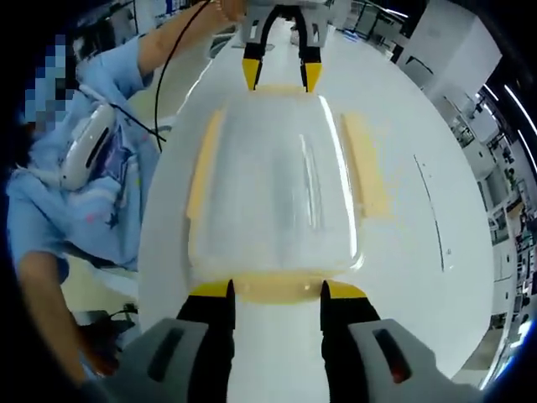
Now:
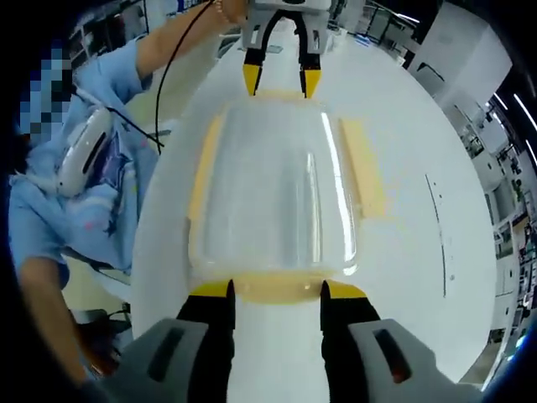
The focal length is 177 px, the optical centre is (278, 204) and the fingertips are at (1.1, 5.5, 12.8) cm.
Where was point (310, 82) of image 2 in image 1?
[311, 76]
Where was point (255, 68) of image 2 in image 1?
[255, 62]
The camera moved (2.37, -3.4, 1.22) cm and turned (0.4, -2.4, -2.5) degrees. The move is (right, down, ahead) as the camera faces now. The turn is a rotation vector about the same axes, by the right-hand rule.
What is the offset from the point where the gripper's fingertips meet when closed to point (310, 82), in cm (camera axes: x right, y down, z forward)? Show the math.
Same point in image 1: (311, 76)
Lens distortion: too large to triangulate
Depth by eye: about 18.0 cm
Right of the camera: about 3.9 cm
Down from the camera: about -15.2 cm
Offset = (right, down, depth) - fingertips = (3.9, -15.2, 18.0) - (1.1, 5.5, 12.8) = (2.8, -20.7, 5.2) cm
Would the fingertips close on that exact spot? no
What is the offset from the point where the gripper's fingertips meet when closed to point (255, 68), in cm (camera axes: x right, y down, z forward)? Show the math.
Same point in image 1: (255, 62)
Lens distortion: too large to triangulate
Depth by eye: about 16.6 cm
Right of the camera: about -2.8 cm
Down from the camera: about -16.4 cm
Offset = (right, down, depth) - fingertips = (-2.8, -16.4, 16.6) - (1.1, 5.5, 12.8) = (-3.9, -21.9, 3.8) cm
Would the fingertips close on that exact spot? no
